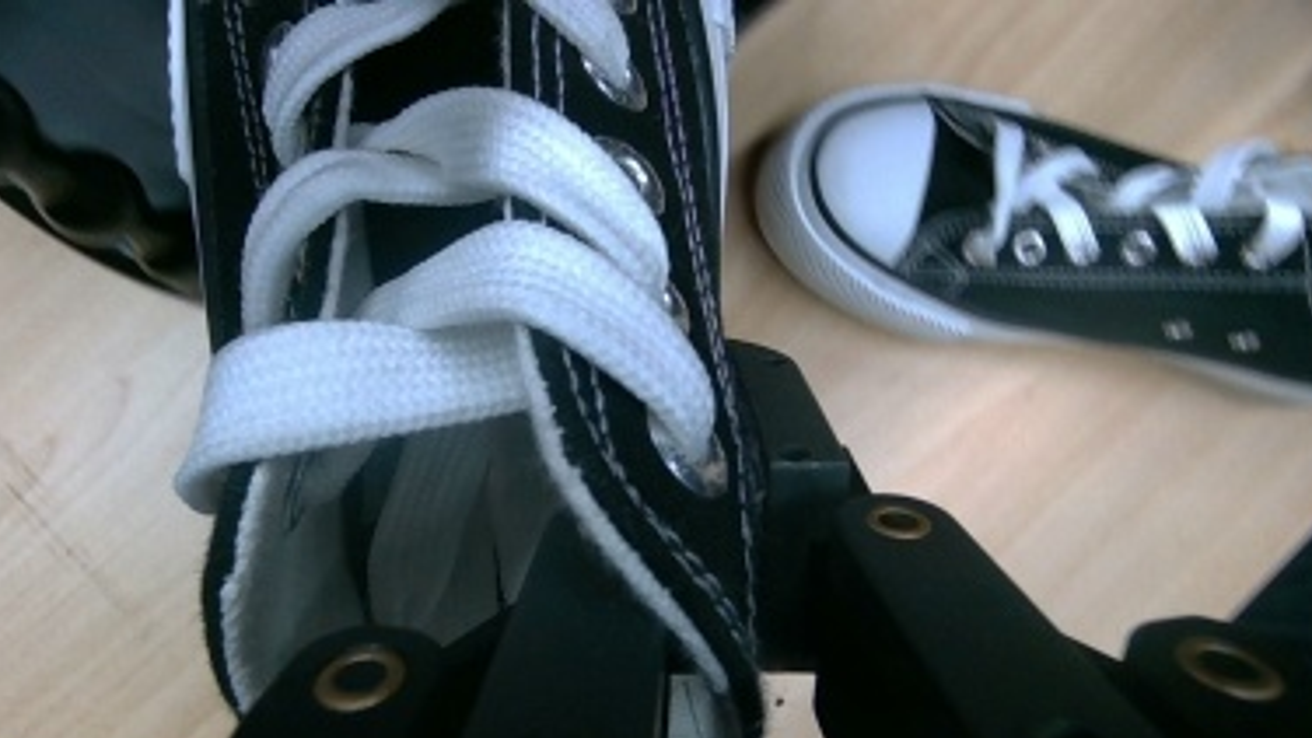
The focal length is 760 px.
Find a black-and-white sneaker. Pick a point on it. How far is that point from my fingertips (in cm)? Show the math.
Where the fingertips would meet: at (718, 433), depth ≈ 11.2 cm
Black-and-white sneaker: at (967, 218), depth ≈ 25.5 cm
Forward = object depth − fingertip depth = 25.5 − 11.2 = 14.3 cm
Right of the fingertips ≈ 9.7 cm
Down from the fingertips ≈ -7.0 cm
Total distance = √(forward² + right² + down²) = √(14.3² + 9.7² + (-7.0)²) = 18.6 cm
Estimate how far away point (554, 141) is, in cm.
7.5
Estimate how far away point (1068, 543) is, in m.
0.30
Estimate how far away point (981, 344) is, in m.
0.30
